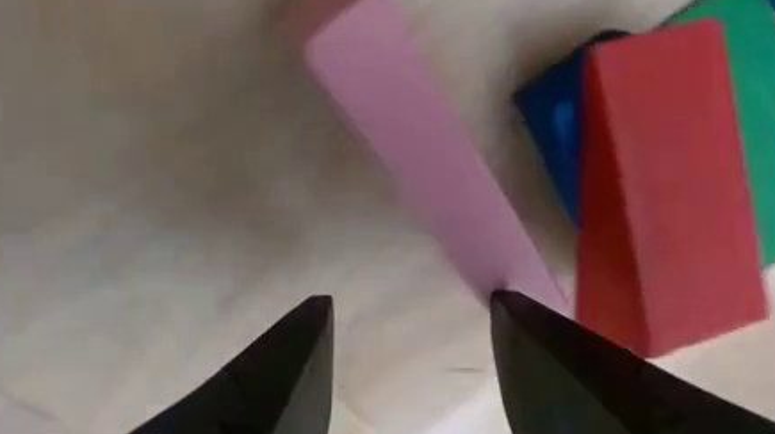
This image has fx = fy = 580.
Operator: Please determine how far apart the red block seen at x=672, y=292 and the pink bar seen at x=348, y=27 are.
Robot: Roughly 7.7 centimeters.
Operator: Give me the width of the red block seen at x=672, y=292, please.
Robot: Roughly 2.9 centimeters.
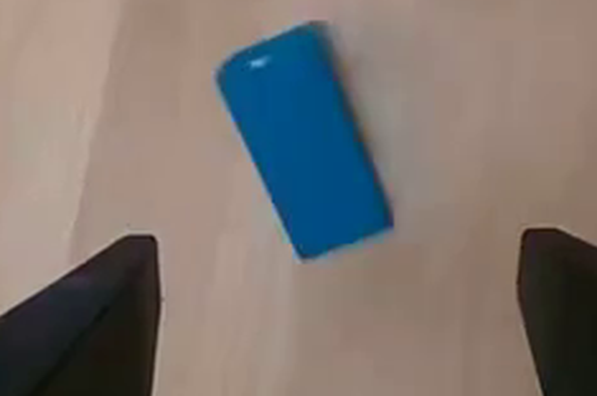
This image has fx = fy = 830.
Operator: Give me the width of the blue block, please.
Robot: Roughly 3.0 centimeters.
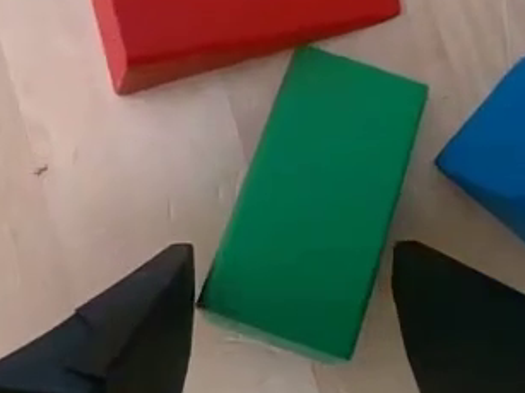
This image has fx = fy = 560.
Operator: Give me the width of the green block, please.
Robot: Roughly 2.9 centimeters.
